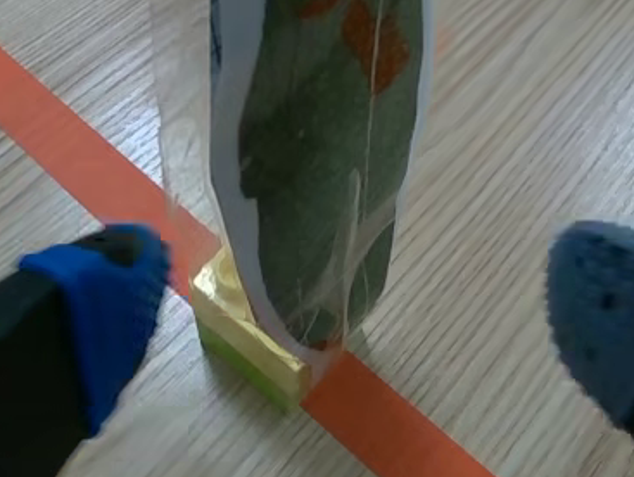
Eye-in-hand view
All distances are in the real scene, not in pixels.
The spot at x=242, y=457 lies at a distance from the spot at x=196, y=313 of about 3.9 cm.
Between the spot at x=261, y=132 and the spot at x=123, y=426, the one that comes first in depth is the spot at x=261, y=132.
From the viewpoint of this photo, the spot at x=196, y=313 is 18.2 cm away.
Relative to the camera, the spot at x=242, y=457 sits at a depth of 17.6 cm.
